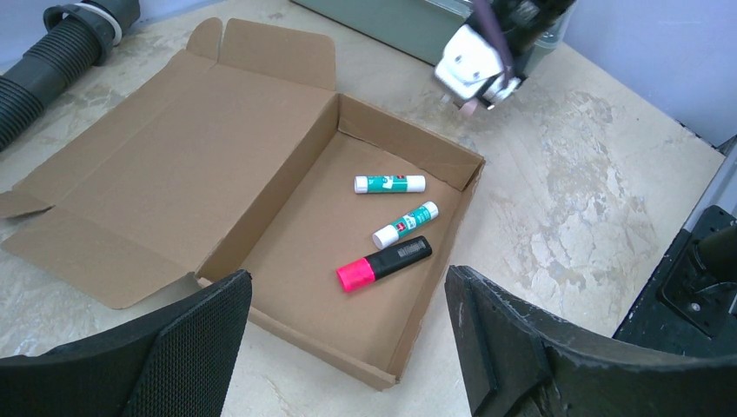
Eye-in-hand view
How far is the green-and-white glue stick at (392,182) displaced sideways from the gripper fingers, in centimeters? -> About 3.0 centimeters right, I think.
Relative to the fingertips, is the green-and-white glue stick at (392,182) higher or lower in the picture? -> The green-and-white glue stick at (392,182) is higher in the picture.
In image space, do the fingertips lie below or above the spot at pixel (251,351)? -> In the image, the fingertips are above the spot at pixel (251,351).
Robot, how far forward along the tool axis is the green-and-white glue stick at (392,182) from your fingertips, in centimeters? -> It's 23.2 centimeters.
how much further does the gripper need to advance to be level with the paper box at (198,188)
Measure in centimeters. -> Estimated 17.6 centimeters.
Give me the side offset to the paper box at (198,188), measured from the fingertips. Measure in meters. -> 0.162 meters left, more or less.
